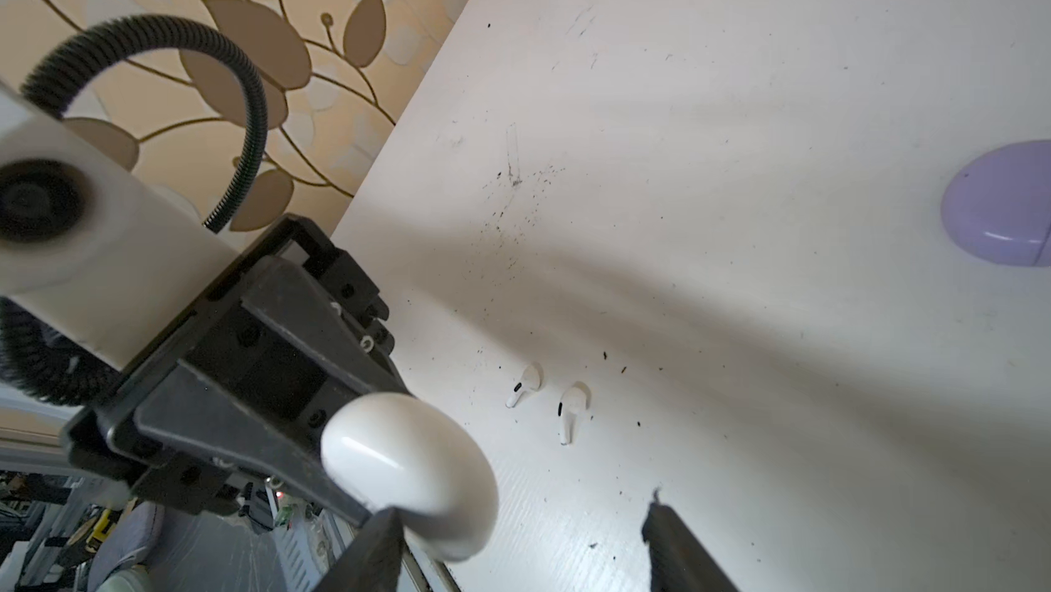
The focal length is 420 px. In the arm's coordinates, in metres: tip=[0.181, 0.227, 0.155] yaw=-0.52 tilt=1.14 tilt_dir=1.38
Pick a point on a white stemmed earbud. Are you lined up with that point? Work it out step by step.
White stemmed earbud: pixel (573, 404)
Spot straight below the gripper: (707, 553)
Gap right in the image ≈ -0.061 m
Gap up in the image ≈ 0.076 m
Image right, in the arm's axes = (cos(yaw), sin(yaw)) = (cos(-0.52), sin(-0.52)) = (0.868, -0.497)
Image up, in the arm's axes = (-sin(yaw), cos(yaw)) = (0.497, 0.868)
Move = gap right · image right + gap up · image up = -0.061 · (0.868, -0.497) + 0.076 · (0.497, 0.868) = (-0.015, 0.096) m
Target = tip + move = (0.181, 0.227) + (-0.015, 0.096) = (0.166, 0.323) m
Length of the move = √((-0.015)² + 0.096²) = 0.097 m
Lined up (within 0.02 m)? 0.097 ≥ 0.02, so no
